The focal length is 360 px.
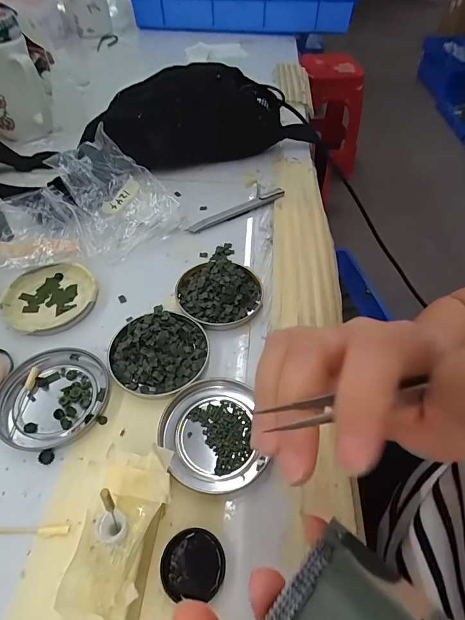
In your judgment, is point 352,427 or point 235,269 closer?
point 352,427

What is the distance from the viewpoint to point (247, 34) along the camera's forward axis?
3.058ft

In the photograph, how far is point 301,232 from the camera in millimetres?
399

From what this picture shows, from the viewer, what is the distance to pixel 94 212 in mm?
375

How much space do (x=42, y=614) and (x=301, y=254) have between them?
33.5cm

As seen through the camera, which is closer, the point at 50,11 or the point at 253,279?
the point at 253,279

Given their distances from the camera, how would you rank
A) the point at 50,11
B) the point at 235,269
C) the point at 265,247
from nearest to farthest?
the point at 235,269, the point at 265,247, the point at 50,11

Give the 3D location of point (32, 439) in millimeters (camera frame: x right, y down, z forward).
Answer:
(-140, 91, 253)

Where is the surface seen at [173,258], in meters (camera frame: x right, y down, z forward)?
(-0.061, -0.054, 0.375)

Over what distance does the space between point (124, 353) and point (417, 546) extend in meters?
0.259

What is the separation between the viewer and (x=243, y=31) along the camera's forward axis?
3.040 ft

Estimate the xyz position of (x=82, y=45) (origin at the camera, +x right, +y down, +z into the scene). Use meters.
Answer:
(-0.323, -0.571, 0.777)

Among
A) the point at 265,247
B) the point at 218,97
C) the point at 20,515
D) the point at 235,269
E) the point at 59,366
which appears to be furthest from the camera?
the point at 218,97

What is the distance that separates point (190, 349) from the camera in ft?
0.957

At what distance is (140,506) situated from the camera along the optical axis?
200 millimetres

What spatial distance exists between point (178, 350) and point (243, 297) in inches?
3.13

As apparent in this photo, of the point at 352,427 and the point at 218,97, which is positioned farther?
the point at 218,97

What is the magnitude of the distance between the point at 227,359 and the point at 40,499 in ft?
0.519

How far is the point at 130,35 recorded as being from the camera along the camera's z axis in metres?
0.902

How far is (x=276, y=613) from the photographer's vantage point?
0.106 meters

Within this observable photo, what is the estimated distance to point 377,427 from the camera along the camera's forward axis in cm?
11.4

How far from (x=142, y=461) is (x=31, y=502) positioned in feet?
0.271

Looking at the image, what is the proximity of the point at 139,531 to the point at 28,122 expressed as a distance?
1.767ft
